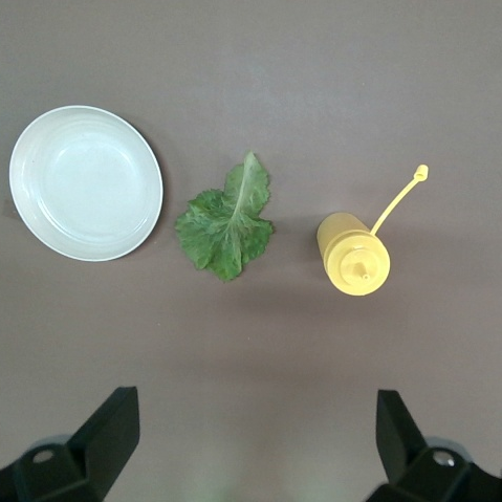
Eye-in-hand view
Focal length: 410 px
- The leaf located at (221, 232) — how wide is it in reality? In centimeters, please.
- I'd put it at 14.0 centimeters.
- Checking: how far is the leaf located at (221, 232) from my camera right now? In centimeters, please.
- About 53.8 centimeters.
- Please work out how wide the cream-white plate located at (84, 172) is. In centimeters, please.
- I'd put it at 19.9 centimeters.
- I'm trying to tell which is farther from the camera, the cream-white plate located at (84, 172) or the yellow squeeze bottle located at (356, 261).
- The cream-white plate is further.
